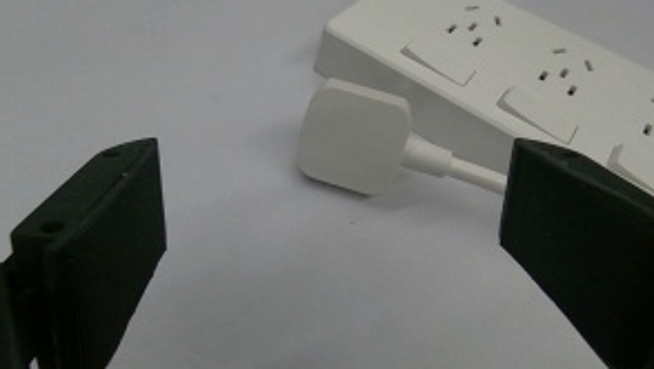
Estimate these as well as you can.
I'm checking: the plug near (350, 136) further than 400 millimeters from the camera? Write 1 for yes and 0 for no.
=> 0
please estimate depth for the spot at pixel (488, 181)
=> Somewhere near 17.1 centimeters.
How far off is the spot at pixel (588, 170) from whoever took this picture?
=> It's about 8.9 centimeters away.
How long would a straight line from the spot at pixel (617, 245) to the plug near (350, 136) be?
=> I'd say 10.0 centimeters.
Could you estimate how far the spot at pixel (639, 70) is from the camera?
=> Looks like 21.9 centimeters.
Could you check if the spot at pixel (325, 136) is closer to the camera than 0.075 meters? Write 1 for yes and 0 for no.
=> 0
